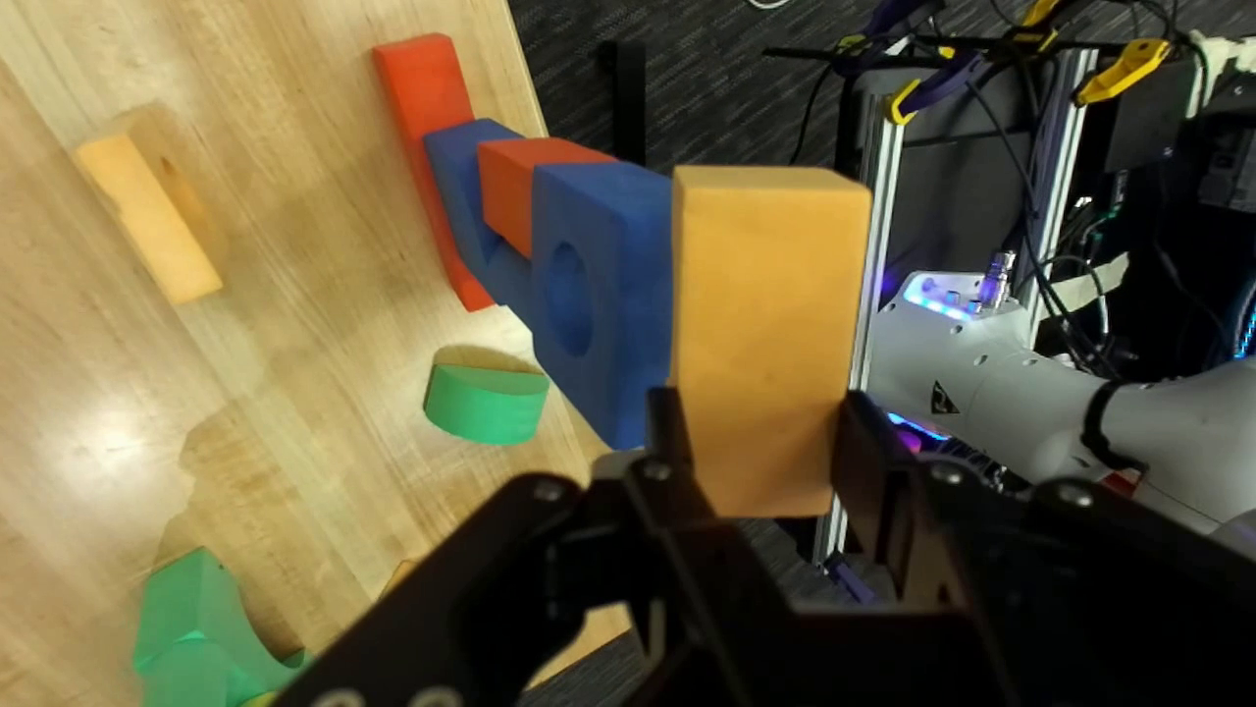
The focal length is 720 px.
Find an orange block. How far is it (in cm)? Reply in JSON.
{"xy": [512, 158], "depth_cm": 27.7}
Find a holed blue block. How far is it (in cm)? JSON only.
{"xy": [495, 261], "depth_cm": 33.3}
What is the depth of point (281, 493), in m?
0.471
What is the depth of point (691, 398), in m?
0.166
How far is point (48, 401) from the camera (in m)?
0.396
